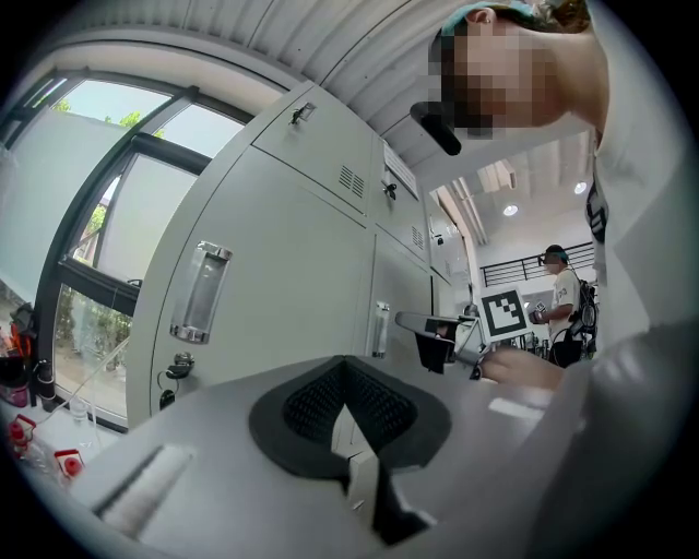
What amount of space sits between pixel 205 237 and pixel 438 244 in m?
0.656

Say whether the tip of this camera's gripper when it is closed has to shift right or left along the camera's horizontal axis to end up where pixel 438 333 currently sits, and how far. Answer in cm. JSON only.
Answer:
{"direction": "right", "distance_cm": 12.0}

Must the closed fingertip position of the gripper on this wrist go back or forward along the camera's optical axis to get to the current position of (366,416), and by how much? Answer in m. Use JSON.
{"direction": "back", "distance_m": 0.034}

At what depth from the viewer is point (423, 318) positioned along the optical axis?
0.750ft

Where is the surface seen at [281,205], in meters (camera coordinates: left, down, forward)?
(0.098, -0.105, 0.223)

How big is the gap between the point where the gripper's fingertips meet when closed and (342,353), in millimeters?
154

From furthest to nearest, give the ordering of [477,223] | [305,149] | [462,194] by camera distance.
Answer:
[477,223], [462,194], [305,149]

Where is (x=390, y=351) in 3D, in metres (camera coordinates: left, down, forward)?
(-0.090, 0.156, 0.322)

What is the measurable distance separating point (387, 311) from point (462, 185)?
17.953 ft

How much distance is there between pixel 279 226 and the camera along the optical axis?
8.52 inches

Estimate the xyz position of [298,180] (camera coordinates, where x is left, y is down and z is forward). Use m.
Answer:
(0.082, -0.163, 0.250)

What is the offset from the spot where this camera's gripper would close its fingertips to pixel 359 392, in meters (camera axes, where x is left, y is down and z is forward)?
(0.001, 0.012, -0.028)

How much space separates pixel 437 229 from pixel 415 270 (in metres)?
0.366

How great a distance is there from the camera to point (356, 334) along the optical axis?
272mm

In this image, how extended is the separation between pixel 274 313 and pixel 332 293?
0.094m

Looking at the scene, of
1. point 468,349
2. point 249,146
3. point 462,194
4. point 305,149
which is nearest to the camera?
point 468,349

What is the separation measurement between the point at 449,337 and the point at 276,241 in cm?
27.3

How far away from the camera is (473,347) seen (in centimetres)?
16.4

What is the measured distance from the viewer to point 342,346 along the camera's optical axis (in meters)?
0.249

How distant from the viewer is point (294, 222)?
23.3cm

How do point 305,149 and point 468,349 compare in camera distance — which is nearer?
point 468,349

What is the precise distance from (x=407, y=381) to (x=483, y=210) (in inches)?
271.25

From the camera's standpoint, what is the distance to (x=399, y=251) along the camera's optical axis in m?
0.412

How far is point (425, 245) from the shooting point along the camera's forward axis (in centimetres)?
54.3

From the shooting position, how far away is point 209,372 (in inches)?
5.15

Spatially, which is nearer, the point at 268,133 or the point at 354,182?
the point at 268,133

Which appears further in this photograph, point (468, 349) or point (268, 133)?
point (268, 133)
